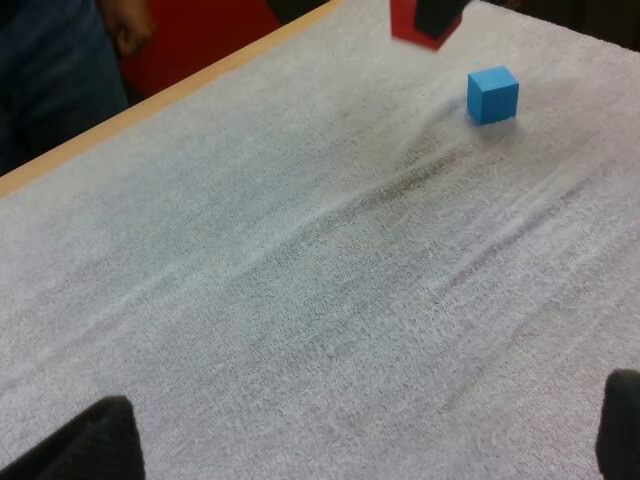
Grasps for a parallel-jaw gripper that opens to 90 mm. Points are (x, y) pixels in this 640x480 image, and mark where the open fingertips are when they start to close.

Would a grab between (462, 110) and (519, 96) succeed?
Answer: Yes

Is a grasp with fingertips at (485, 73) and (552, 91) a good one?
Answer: No

